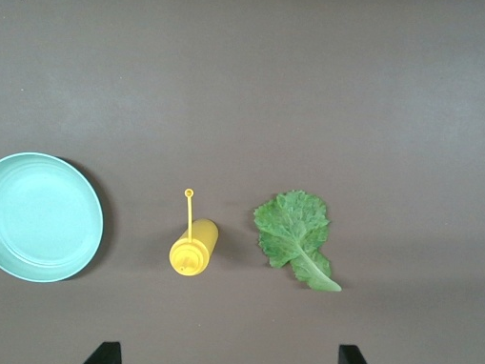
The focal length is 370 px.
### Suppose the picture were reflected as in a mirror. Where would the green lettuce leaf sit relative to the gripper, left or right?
left

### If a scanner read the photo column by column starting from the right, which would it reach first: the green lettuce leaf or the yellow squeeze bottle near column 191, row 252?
the green lettuce leaf

